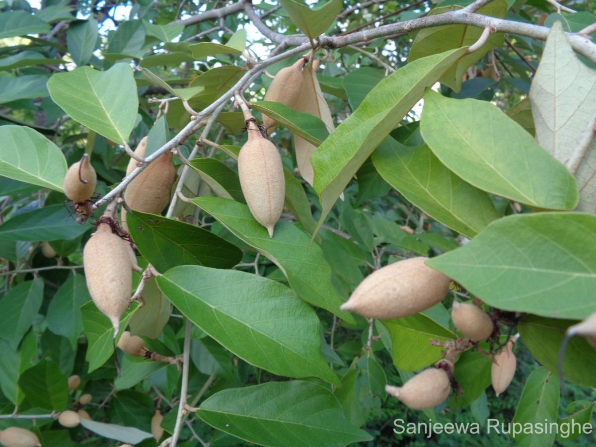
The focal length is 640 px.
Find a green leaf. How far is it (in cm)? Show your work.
Location: (371, 125)
Edge pixels: (318, 227), (462, 48)
Span in pixels = sqrt((462 - 318)^2 + (227 - 48)^2) = 230 px
Physical span: about 9.2 cm
Depth = focal length * physical span / span in pixels = 640 * 9.2 / 230 = 25.6 cm
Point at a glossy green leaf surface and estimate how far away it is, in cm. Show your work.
Location: (250, 318)
Edge pixels: (167, 271), (339, 382)
Span in pixels = sqrt((339 - 167)^2 + (382 - 271)^2) = 205 px
Physical span: about 8.8 cm
Depth = focal length * physical span / span in pixels = 640 * 8.8 / 205 = 27.5 cm
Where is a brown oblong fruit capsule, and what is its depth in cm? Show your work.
Location: (261, 178)
Edge pixels: (252, 120), (271, 236)
Span in pixels = sqrt((271 - 252)^2 + (236 - 120)^2) = 118 px
Physical span: about 5.2 cm
Depth = focal length * physical span / span in pixels = 640 * 5.2 / 118 = 28.2 cm
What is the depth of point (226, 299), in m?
0.280
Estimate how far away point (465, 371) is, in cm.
31.1
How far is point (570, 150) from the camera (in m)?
0.234
